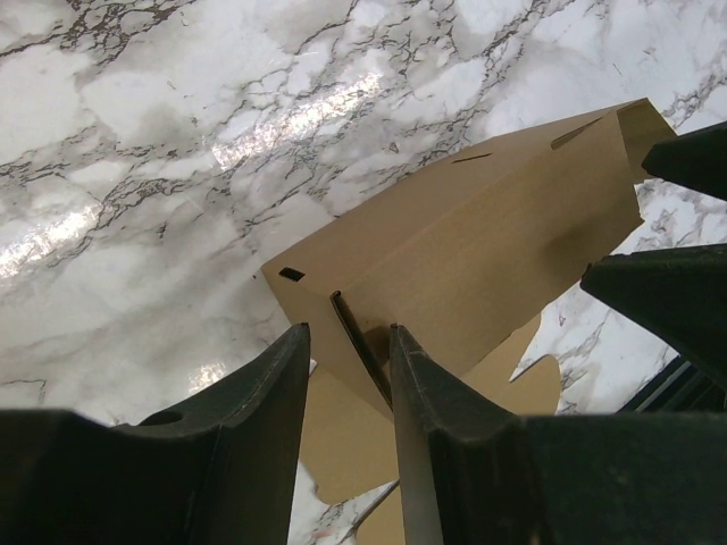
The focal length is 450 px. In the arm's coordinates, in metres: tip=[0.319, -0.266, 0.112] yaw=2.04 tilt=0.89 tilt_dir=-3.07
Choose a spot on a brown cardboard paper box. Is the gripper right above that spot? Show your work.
Brown cardboard paper box: pixel (458, 254)
Spot straight below the gripper: (347, 333)
Offset right in the picture ≈ 0.041 m
Offset up in the picture ≈ 0.025 m
Picture right, in the arm's axes = (cos(yaw), sin(yaw)) = (cos(2.04), sin(2.04)) = (-0.452, 0.892)
Picture up, in the arm's axes = (-sin(yaw), cos(yaw)) = (-0.892, -0.452)
Move = offset right × picture right + offset up × picture up = 0.041 × (-0.452, 0.892) + 0.025 × (-0.892, -0.452) = (-0.041, 0.025) m
Goal = tip + move = (0.319, -0.266) + (-0.041, 0.025) = (0.278, -0.241) m
Length of the move = √((-0.041)² + 0.025²) = 0.048 m
Lined up (within 0.02 m)? 0.048 ≥ 0.02, so no
